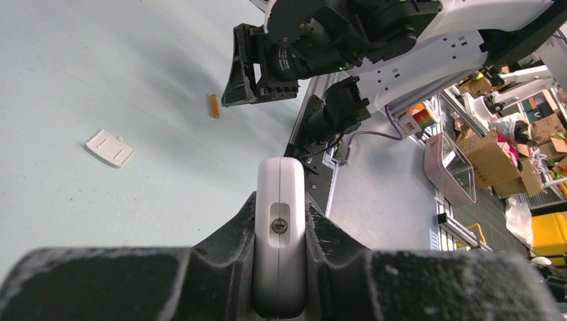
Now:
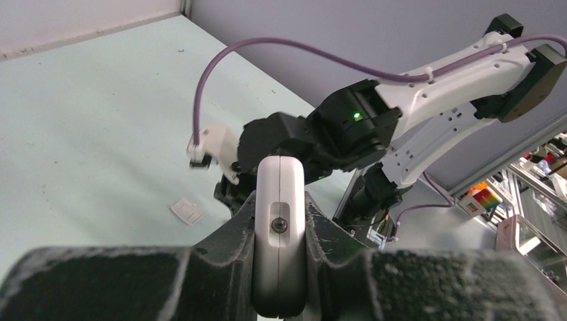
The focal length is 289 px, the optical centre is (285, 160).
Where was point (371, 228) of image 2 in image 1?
[325, 153]
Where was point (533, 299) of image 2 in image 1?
on the gripper
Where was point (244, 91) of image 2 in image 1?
out of view
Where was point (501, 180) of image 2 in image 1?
[430, 99]
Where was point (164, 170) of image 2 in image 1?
[64, 90]
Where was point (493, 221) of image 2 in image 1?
[422, 138]
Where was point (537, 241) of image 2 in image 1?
[453, 155]
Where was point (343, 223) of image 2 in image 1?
[300, 149]
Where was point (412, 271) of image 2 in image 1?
on the gripper
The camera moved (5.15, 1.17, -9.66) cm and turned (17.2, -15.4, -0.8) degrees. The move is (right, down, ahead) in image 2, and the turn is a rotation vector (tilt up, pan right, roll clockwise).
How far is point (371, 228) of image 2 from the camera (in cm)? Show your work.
Match in image 1: (325, 153)
Lens distortion: small
With the camera's turn undone = (325, 153) rotated by (-17.2, 15.4, 0.8) degrees = (413, 247)
Disparity in x = 413 - 371 = 42 px
Pixels from centre = 413 - 285 = 128 px
Depth = (focal length * move right - pixels from centre * move ahead) / disparity = (289 * 5.15 - 128 * (-9.66)) / 42 = (1488.35 - (-1236.48)) / 42 = 2724.83 / 42 = 64.9 cm
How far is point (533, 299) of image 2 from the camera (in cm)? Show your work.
Match in image 1: it moves with the camera, so can't triangulate
Depth ~ 3.1 cm
